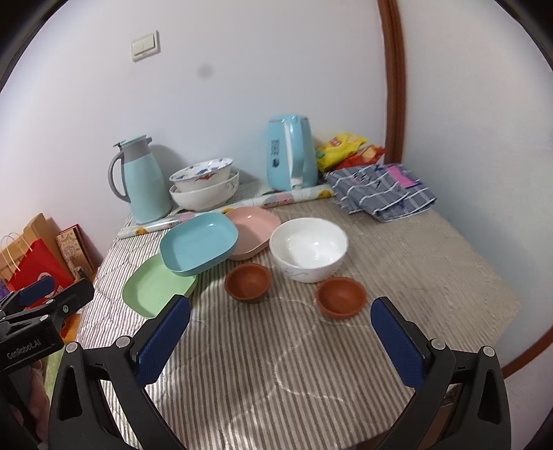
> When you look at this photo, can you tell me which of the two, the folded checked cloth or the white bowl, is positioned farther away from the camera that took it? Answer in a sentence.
The folded checked cloth, it's more distant.
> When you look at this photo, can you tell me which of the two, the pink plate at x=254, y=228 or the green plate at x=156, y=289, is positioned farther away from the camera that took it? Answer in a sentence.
The pink plate, it's more distant.
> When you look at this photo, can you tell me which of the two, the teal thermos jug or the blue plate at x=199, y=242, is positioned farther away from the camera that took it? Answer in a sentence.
The teal thermos jug, it's more distant.
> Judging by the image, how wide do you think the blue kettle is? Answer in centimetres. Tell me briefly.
Roughly 12.9 centimetres.
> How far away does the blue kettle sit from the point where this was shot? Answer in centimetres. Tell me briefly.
Close to 49.2 centimetres.
